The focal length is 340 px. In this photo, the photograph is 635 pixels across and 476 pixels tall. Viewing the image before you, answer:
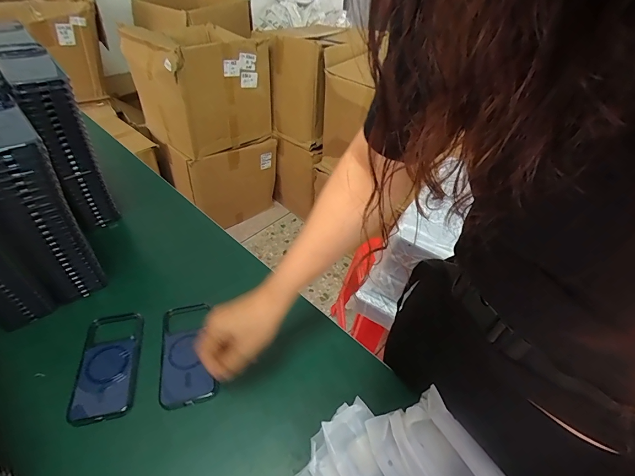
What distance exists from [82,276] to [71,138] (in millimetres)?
230

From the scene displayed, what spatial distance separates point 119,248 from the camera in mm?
711

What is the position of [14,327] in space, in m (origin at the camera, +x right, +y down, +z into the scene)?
(-0.473, 0.140, 0.527)

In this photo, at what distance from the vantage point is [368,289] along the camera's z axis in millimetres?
869

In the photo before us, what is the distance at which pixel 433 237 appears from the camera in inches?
26.22

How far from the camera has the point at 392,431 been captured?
395 millimetres

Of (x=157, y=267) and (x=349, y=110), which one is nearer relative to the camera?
(x=157, y=267)

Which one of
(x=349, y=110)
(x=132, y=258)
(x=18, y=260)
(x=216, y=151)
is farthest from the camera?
(x=216, y=151)

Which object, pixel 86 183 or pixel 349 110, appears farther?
pixel 349 110

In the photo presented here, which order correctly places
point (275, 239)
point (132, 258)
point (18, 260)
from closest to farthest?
point (18, 260) < point (132, 258) < point (275, 239)

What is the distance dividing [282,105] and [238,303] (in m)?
1.368

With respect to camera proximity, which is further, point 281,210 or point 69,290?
point 281,210

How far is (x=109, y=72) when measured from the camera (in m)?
2.026

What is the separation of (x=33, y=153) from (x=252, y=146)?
4.217 ft

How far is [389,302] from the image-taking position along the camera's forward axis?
84.9 cm

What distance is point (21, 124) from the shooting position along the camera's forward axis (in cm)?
40.9

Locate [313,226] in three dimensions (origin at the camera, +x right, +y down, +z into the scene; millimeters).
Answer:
(-4, -14, 406)

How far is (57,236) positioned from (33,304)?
0.125 metres

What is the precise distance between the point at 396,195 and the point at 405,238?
0.296 m

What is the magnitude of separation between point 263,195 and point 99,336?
137.9 centimetres

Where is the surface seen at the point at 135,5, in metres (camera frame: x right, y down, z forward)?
(-1.041, -1.331, 1.927)

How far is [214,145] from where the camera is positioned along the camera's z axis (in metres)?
1.516

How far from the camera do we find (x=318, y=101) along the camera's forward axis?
1.506 metres
